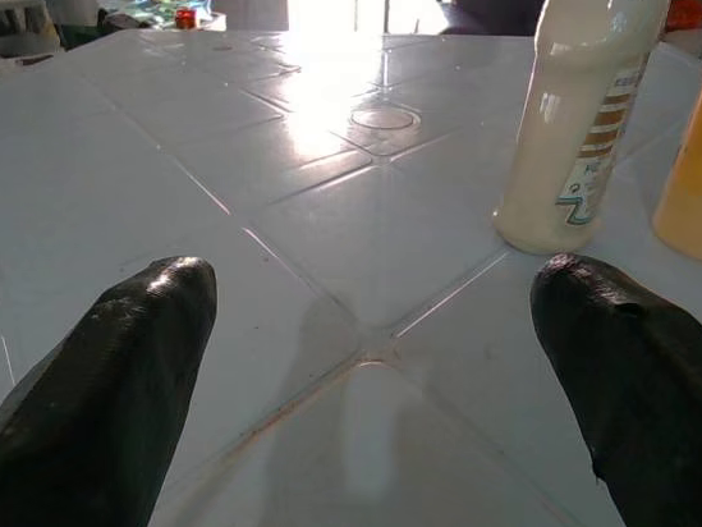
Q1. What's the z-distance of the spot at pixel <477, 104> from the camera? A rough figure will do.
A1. About 455 mm.

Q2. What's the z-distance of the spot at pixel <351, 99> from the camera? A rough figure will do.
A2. About 462 mm.

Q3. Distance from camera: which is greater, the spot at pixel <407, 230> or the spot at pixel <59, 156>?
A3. The spot at pixel <59, 156>.

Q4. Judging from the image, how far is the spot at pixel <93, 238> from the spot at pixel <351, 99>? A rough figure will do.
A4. About 278 mm.

